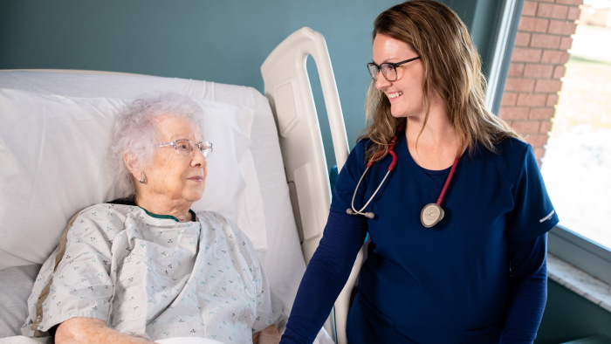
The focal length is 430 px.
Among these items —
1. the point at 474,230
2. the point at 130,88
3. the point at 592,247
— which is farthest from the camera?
the point at 592,247

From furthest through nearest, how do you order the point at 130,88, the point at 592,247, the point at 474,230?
1. the point at 592,247
2. the point at 130,88
3. the point at 474,230

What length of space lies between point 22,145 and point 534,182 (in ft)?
4.94

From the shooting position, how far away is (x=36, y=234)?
4.24ft

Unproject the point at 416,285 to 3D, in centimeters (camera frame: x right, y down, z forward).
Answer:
(33, 33, 127)

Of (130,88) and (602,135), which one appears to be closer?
(130,88)

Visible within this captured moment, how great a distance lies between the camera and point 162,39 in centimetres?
209

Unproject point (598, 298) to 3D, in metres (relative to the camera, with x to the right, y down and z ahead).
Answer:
(1.21, 0.52, 1.79)

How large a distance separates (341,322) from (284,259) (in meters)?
0.35

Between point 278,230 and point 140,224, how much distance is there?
0.59 meters

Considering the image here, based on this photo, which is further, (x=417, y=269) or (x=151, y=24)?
(x=151, y=24)

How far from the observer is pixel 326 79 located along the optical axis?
5.26 ft

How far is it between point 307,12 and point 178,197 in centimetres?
144

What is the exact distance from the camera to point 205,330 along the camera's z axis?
1224mm

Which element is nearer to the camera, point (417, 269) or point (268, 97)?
point (417, 269)

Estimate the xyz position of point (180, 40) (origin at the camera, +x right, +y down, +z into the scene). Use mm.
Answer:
(-613, -643, 2119)

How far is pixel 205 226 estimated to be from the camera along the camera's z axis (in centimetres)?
148

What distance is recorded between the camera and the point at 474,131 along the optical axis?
1272mm

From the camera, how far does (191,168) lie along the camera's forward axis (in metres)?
1.38

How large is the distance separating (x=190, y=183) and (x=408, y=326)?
0.80m

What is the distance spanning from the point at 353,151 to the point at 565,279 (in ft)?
4.15

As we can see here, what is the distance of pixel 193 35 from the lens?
214cm

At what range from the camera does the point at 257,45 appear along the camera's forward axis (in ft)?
7.50
